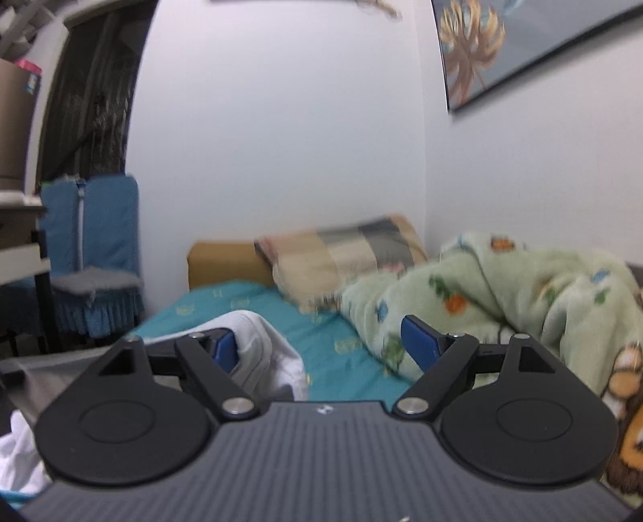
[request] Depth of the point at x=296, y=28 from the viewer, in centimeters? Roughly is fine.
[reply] Estimated at 128 cm.
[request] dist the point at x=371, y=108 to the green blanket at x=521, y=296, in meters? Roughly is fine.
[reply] ~1.23 m
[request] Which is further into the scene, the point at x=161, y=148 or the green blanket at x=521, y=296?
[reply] The point at x=161, y=148 is deeper.
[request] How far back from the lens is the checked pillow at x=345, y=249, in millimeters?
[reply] The checked pillow at x=345, y=249 sits about 1174 mm away.
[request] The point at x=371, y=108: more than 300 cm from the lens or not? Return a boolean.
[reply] False
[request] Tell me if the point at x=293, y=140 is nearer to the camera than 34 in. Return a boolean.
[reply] False
